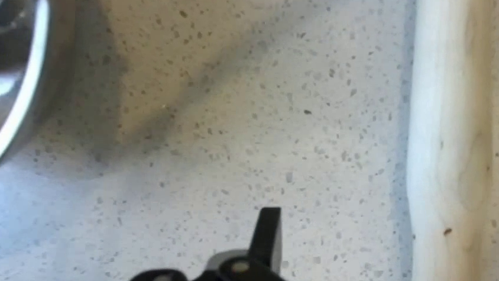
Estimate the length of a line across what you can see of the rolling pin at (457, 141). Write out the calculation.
Physical size: about 3.6 cm
Opposite edges: (408, 141), (491, 141)
Apparent size = 491 - 408 = 83 px
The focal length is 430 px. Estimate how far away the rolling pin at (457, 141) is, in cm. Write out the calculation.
Depth = focal length * physical size / apparent size = 430 * 3.6 / 83 = 18.7 cm
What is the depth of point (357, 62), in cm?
22.3
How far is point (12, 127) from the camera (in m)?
0.163
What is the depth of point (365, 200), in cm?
23.3
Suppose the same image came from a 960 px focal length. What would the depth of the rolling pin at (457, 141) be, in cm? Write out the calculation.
Depth = focal length * physical size / apparent size = 960 * 3.6 / 83 = 41.6 cm
